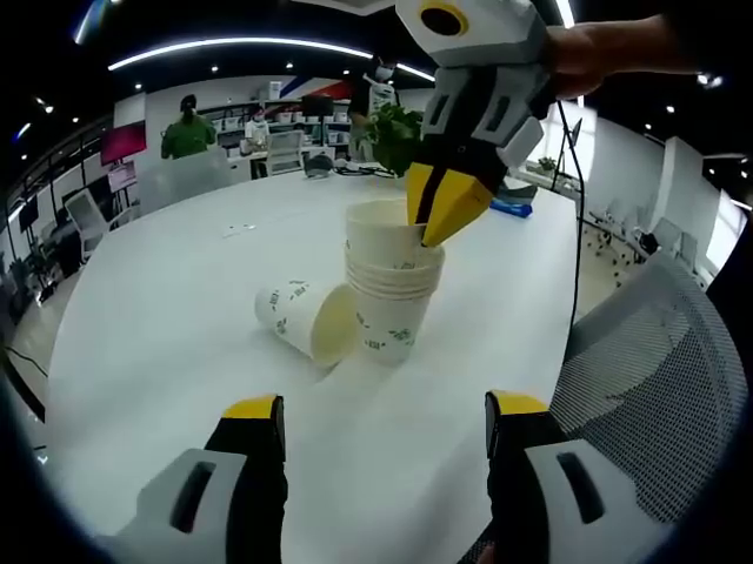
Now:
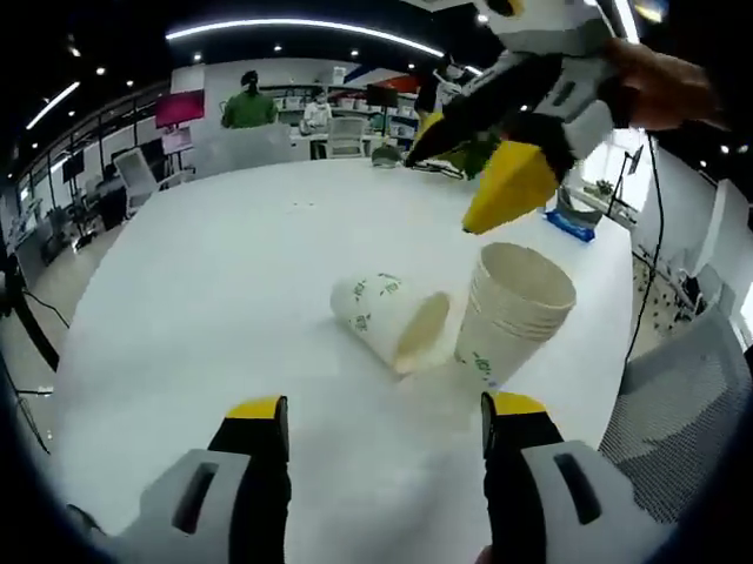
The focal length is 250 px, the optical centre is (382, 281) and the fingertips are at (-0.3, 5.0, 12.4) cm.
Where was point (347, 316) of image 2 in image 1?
[271, 324]
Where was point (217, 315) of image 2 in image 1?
[170, 341]
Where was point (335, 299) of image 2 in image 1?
[259, 311]
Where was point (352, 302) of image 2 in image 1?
[270, 311]
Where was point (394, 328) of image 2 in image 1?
[306, 326]
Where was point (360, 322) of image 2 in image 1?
[280, 327]
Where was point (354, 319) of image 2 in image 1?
[275, 325]
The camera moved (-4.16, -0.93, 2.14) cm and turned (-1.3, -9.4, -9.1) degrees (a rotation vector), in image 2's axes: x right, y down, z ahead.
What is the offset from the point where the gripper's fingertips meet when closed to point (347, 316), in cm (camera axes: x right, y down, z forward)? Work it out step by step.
Match in image 1: (271, 324)
Lens distortion: too large to triangulate
Depth: about 20.6 cm
Right of the camera = (x - centre x) * depth / focal length = (347 - 382) * 20.6 / 250 = -2.9 cm
Down from the camera = (y - centre y) * depth / focal length = (316 - 281) * 20.6 / 250 = 2.9 cm
From the fingertips = (right, down, depth) - fingertips = (-2.9, 2.9, 20.6) - (-0.3, 5.0, 12.4) = (-2.6, -2.1, 8.2) cm
Between the fingers? no
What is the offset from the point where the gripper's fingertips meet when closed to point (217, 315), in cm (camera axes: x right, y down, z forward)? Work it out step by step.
Match in image 1: (170, 341)
Lens distortion: too large to triangulate
Depth: about 22.1 cm
Right of the camera: about -17.6 cm
Down from the camera: about 3.6 cm
From the fingertips = (right, down, depth) - fingertips = (-17.6, 3.6, 22.1) - (-0.3, 5.0, 12.4) = (-17.3, -1.4, 9.7) cm
Between the fingers? no
